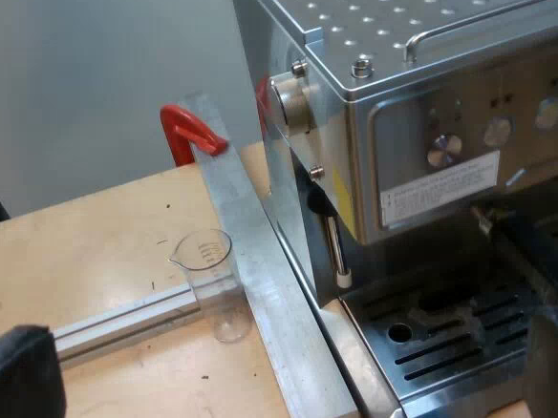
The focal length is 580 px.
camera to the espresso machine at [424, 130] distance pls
28.9 centimeters.

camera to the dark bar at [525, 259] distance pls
34.2 centimeters.

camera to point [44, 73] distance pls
121.3 centimeters.

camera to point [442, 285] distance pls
50.9 centimeters.

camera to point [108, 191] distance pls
79.2 centimeters.

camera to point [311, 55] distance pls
30.0 centimeters.

